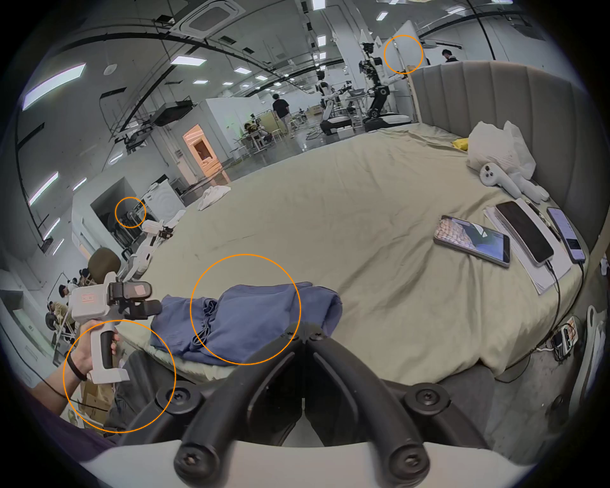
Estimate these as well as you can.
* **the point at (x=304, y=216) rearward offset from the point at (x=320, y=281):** 6.4 in
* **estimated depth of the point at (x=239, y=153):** 231.4 in
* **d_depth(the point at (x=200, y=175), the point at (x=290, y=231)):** 242.1 in
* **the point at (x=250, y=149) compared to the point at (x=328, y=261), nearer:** the point at (x=328, y=261)
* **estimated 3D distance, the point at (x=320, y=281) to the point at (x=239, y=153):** 275.7 in
